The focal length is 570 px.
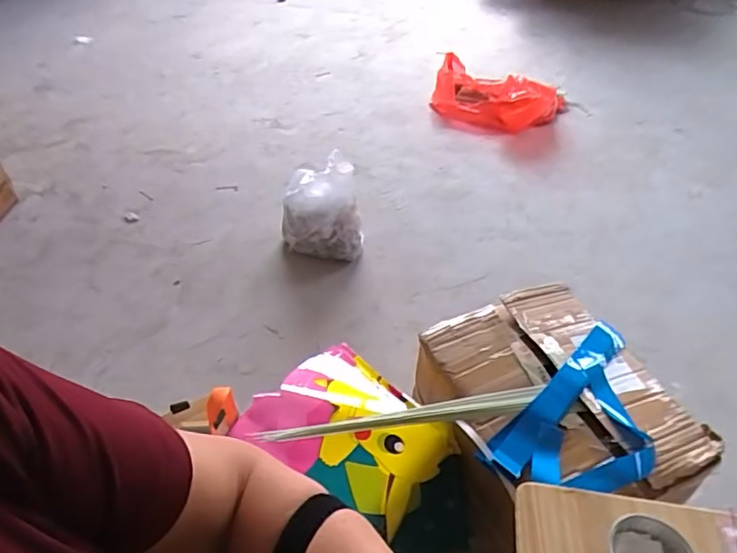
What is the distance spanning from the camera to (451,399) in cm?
94.1

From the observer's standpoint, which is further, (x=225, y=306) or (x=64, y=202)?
(x=64, y=202)

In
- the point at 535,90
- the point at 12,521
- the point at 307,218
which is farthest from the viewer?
the point at 535,90

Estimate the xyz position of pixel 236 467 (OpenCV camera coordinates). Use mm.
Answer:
(-85, 123, 361)

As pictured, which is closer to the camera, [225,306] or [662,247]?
[225,306]

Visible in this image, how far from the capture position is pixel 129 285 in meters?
1.680

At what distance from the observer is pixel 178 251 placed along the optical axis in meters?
1.815

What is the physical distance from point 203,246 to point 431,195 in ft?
2.612

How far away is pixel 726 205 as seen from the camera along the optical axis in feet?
6.349

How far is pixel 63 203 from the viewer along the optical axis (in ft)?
6.306

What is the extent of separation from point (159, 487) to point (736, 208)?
212.1 cm

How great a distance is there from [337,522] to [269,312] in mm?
1216

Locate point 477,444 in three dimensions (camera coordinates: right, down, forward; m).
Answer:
(0.177, 0.274, 0.932)

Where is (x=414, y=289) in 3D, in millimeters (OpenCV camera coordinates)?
(133, 38, 1649)

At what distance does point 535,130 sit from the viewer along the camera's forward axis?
2293 mm

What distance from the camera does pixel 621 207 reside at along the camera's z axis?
1895mm

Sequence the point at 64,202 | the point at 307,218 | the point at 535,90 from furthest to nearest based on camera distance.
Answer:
1. the point at 535,90
2. the point at 64,202
3. the point at 307,218

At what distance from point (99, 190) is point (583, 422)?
182.3 cm

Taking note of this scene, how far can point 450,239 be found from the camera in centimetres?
178.3

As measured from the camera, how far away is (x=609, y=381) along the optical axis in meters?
1.003

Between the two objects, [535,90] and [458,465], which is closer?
[458,465]

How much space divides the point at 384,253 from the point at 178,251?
2.204 ft

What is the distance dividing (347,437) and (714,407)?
100.5 cm
